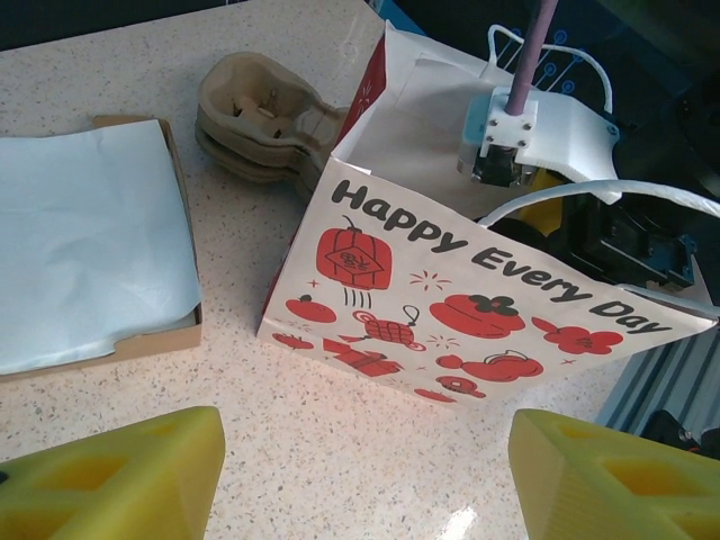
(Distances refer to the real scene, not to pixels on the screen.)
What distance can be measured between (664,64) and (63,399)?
2.380ft

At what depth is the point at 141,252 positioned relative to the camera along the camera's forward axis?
1.211ft

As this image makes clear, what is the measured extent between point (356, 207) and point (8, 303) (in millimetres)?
289

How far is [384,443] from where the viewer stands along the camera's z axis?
1.309ft

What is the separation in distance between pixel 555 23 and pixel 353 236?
1.832 feet

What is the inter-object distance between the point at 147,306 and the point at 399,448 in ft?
0.828

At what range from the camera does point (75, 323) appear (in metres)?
0.329

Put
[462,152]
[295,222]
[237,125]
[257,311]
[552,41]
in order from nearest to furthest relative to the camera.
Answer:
[462,152], [237,125], [257,311], [295,222], [552,41]

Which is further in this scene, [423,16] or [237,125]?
[423,16]

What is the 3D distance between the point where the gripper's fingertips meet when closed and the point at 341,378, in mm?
329

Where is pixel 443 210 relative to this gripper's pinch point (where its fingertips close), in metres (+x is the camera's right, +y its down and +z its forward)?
(0.035, -0.060, 0.099)

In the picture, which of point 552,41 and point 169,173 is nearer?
point 169,173

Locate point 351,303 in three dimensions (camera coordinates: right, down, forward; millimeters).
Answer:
(-6, 22, 291)

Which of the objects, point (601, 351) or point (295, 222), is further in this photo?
point (295, 222)

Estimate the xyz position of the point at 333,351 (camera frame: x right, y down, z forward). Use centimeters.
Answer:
(-2.3, 7.2, 38.2)

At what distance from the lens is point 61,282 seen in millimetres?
337

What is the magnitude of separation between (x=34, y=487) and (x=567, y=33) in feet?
2.350

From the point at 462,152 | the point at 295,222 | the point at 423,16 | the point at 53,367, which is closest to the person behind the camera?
the point at 462,152

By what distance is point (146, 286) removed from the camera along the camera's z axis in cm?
35.6

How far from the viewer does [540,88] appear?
25.65 inches

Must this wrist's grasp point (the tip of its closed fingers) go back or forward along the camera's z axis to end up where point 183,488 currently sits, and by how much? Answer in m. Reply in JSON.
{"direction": "back", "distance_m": 0.017}

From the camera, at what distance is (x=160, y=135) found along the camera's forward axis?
410 millimetres

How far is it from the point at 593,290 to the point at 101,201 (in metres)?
0.384

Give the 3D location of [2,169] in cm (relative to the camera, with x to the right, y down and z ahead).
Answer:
(-29.8, -8.4, 36.2)

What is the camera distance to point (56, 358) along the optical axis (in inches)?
12.55

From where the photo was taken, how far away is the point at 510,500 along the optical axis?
414 mm

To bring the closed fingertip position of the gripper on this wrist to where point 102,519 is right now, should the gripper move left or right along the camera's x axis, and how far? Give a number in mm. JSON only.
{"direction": "left", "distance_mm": 33}
